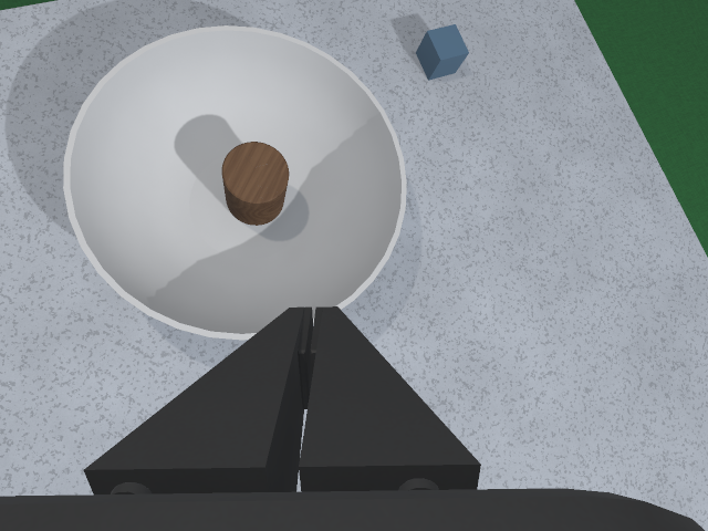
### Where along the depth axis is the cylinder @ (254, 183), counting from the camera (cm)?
25.7

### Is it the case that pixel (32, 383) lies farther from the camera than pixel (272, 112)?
no

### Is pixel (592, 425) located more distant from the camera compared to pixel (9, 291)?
yes

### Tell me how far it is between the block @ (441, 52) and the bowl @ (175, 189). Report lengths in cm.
20.6

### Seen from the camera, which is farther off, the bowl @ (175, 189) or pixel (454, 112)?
pixel (454, 112)

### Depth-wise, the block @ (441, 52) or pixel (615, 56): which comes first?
block @ (441, 52)

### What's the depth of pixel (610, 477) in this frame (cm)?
31.5

